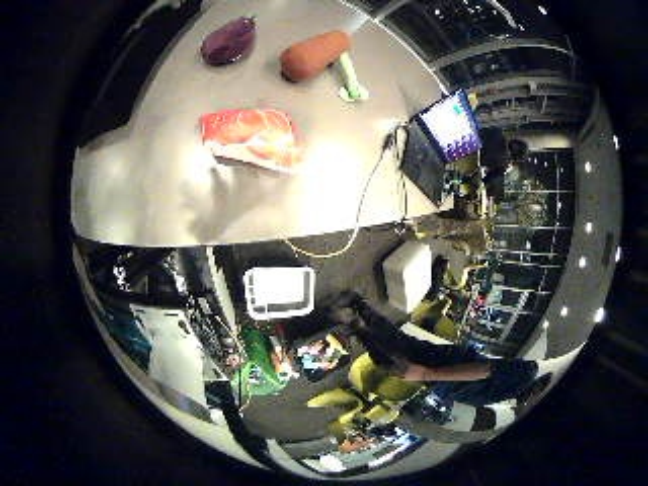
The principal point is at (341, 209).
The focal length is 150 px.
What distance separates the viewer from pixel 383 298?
1543 millimetres

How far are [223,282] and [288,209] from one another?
2.231 ft

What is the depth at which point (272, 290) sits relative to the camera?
76.7cm

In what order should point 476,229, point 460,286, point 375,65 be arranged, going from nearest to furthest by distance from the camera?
1. point 375,65
2. point 476,229
3. point 460,286

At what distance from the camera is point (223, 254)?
2.253 feet

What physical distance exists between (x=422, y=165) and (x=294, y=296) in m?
1.015

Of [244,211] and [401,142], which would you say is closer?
[244,211]

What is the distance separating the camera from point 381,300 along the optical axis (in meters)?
1.526

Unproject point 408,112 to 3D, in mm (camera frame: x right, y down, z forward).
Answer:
(252, -365, 523)

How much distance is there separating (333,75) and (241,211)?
0.388m

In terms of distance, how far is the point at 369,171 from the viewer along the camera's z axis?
1.306 ft

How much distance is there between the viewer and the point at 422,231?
1.634 meters

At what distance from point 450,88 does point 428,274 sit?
3.537 meters

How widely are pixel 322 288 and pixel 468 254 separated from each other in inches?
54.69

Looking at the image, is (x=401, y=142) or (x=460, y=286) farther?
(x=460, y=286)

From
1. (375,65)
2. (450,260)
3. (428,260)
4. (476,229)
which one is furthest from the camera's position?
(450,260)

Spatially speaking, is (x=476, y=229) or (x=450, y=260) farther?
(x=450, y=260)

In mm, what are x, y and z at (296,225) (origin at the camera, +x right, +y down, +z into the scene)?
(-93, 42, 285)

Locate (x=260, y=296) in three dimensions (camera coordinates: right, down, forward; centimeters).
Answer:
(-49.3, 53.9, 72.3)

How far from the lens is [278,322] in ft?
2.837

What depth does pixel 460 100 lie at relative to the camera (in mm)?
399

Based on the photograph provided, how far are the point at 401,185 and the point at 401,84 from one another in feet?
1.463

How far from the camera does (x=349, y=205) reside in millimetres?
360
